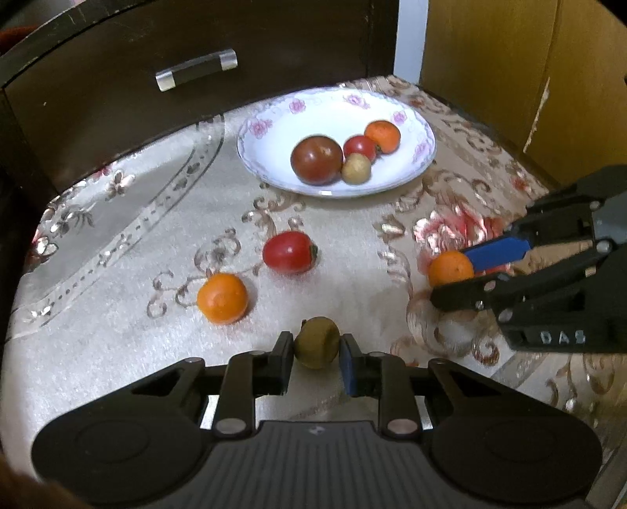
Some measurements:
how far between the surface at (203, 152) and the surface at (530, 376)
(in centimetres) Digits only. 36.0
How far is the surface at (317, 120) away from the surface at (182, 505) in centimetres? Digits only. 32.6
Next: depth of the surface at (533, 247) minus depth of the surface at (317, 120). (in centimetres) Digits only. -14.7
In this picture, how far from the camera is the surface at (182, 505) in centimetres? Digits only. 3.4
